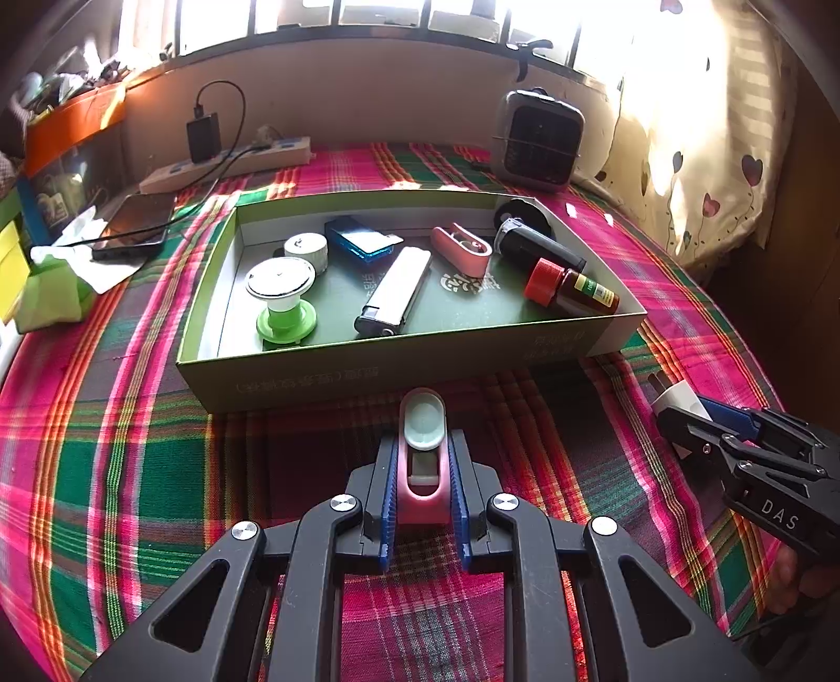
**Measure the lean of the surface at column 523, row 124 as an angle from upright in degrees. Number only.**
7

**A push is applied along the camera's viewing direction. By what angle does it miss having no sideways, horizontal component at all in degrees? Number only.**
43

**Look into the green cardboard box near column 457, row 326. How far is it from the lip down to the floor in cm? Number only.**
3

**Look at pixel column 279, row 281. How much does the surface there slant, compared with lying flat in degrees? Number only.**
2

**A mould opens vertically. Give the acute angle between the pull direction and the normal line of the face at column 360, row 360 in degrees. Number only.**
88

